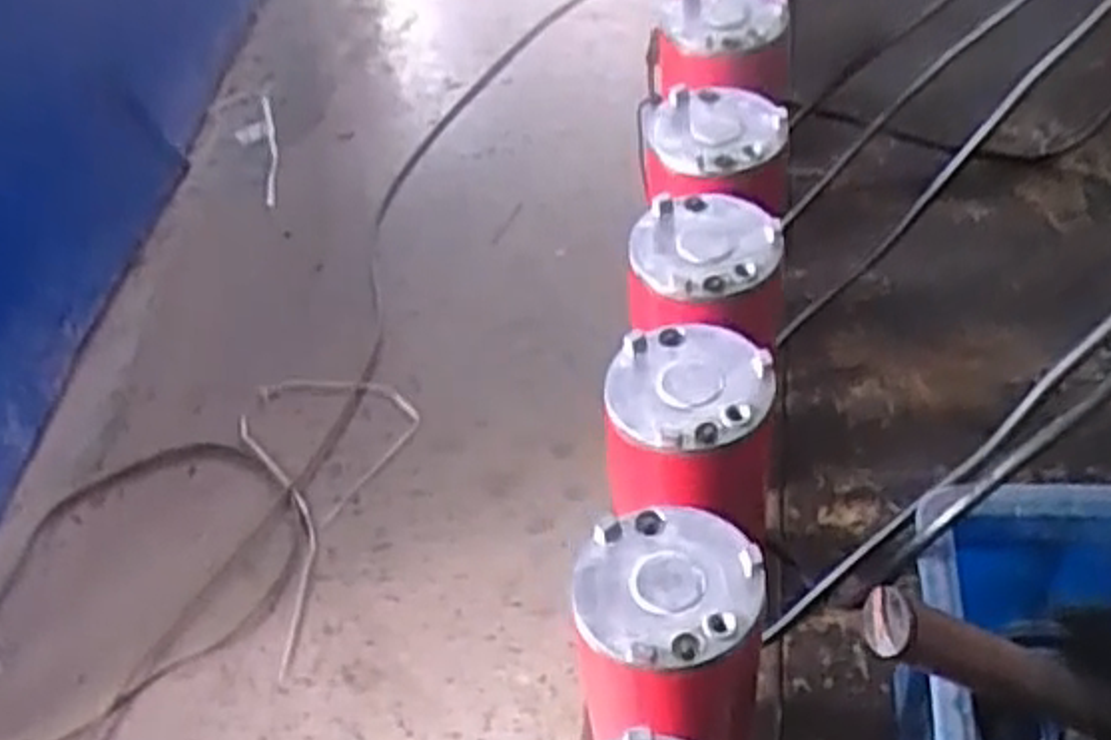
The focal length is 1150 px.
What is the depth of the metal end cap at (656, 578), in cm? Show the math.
Opposite edges: (569, 591), (766, 590)
Real size ≈ 7.8 cm
Apparent size = √((766 − 569)² + (591 − 590)²) = 197 px
Distance from the camera = focal length × real size / apparent size = 1150 × 7.8 / 197 = 45.5 cm
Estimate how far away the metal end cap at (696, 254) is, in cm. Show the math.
Opposite edges: (627, 248), (784, 248)
Real size ≈ 7.9 cm
Apparent size = 784 − 627 = 157 px
Distance from the camera = focal length × real size / apparent size = 1150 × 7.9 / 157 = 57.9 cm
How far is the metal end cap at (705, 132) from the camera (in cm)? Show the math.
Opposite edges: (640, 130), (788, 130)
Real size ≈ 8.2 cm
Apparent size = 788 − 640 = 148 px
Distance from the camera = focal length × real size / apparent size = 1150 × 8.2 / 148 = 63.7 cm
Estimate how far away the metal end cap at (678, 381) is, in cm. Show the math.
Opposite edges: (603, 389), (775, 389)
Real size ≈ 7.8 cm
Apparent size = 775 − 603 = 172 px
Distance from the camera = focal length × real size / apparent size = 1150 × 7.8 / 172 = 52.2 cm
